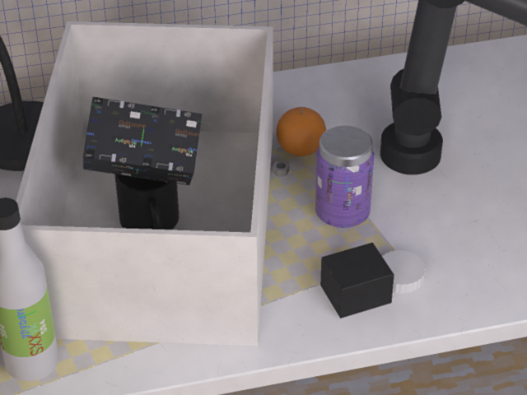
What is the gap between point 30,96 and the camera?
76.97 inches

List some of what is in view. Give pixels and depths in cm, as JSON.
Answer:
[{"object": "bottle", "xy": [23, 303], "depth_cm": 134.4}, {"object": "nut", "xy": [281, 168], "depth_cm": 168.7}]

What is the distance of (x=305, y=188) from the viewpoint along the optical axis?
5.439ft

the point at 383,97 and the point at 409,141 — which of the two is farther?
the point at 383,97

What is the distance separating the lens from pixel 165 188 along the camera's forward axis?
5.078 feet

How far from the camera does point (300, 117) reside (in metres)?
1.670

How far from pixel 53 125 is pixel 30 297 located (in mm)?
277

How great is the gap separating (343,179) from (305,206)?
0.104 metres

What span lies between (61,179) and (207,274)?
30.4cm

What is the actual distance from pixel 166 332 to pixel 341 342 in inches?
7.74

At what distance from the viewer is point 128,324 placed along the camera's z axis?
1449 millimetres

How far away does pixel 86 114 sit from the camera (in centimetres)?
173.1

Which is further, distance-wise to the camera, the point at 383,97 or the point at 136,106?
the point at 383,97

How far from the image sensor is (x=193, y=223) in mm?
1607

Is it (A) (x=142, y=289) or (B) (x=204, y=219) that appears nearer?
(A) (x=142, y=289)

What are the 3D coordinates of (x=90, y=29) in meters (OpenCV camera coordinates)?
(-0.218, -0.212, 1.637)

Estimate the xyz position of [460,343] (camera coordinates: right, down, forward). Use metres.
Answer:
(0.226, 0.167, 1.488)

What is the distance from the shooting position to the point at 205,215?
1.618 metres
